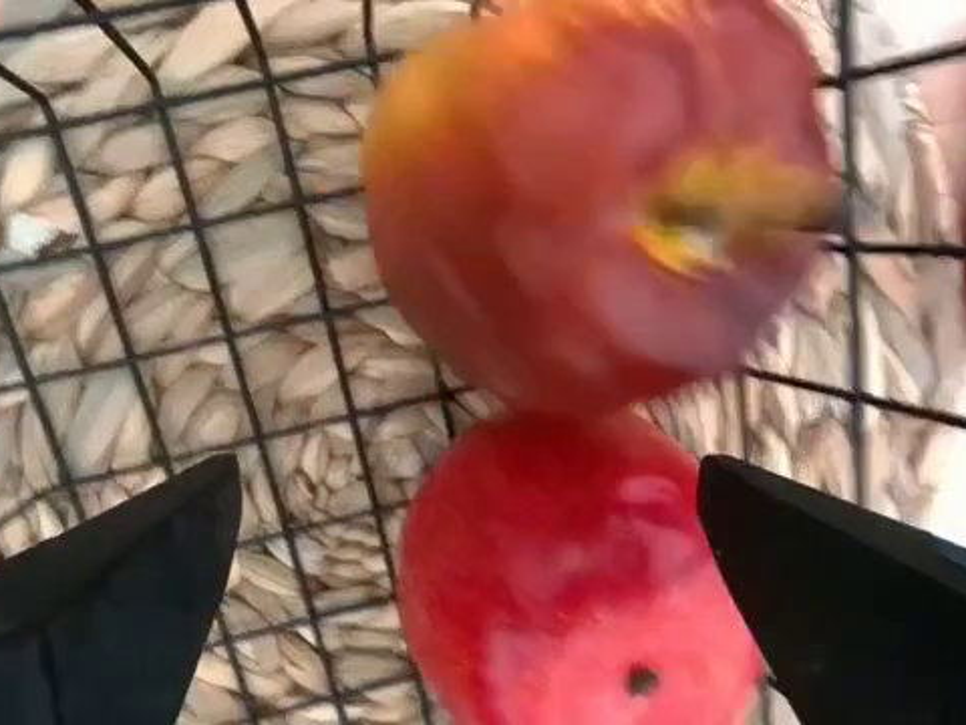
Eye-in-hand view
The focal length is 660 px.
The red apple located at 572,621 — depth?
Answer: Its depth is about 121 millimetres.
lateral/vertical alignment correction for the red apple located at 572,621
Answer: Jog 18 millimetres right and 30 millimetres down.
